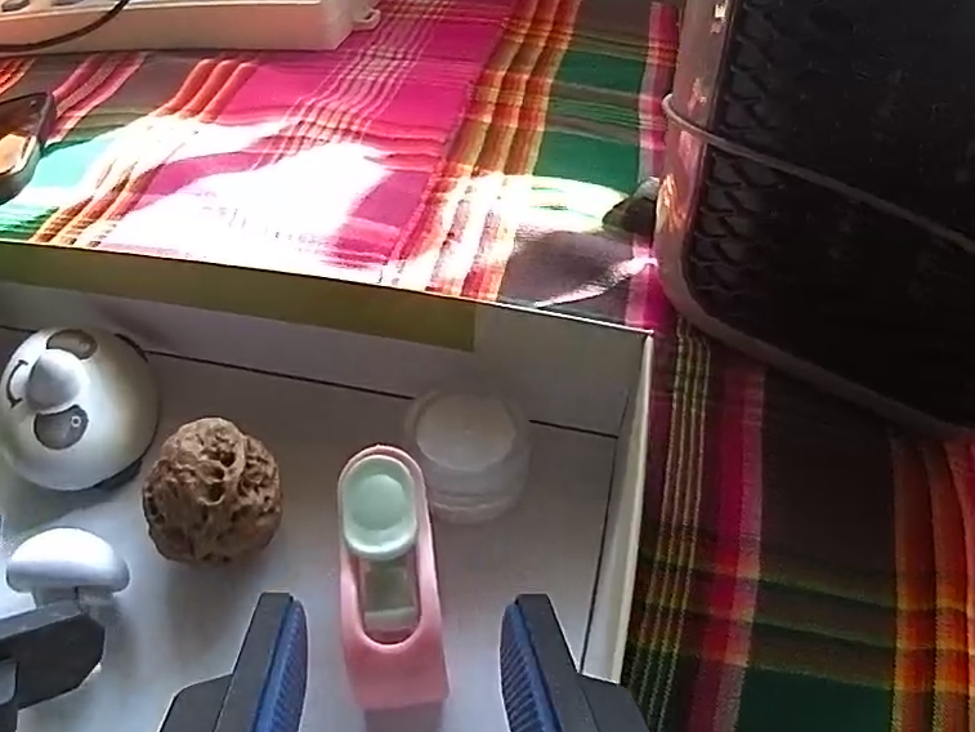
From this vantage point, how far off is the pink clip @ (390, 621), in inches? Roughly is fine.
5 inches
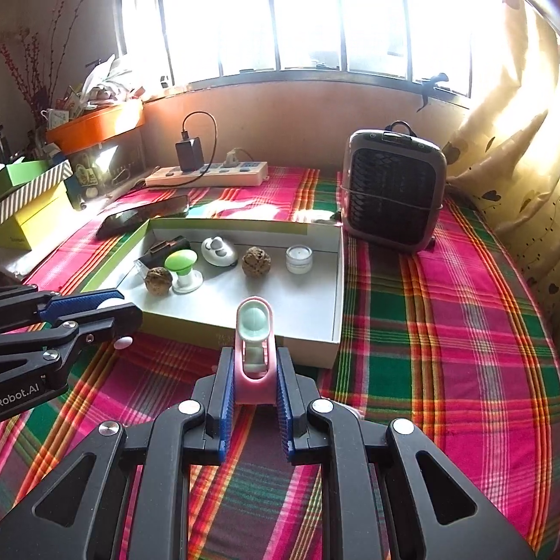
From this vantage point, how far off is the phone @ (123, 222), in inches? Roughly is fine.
15 inches
